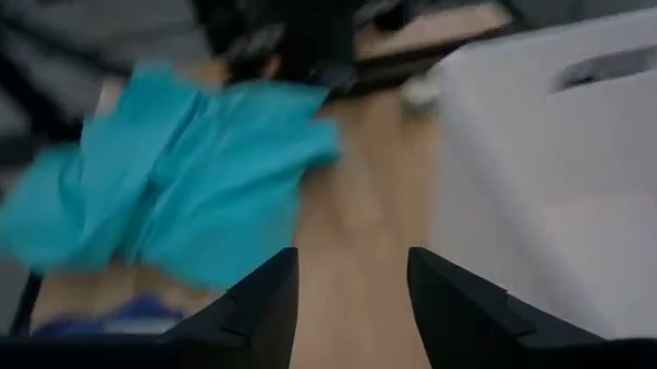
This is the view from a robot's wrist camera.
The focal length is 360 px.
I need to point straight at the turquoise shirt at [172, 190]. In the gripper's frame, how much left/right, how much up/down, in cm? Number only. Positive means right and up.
[-16.7, -6.8]
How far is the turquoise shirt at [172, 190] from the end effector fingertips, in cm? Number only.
32.2
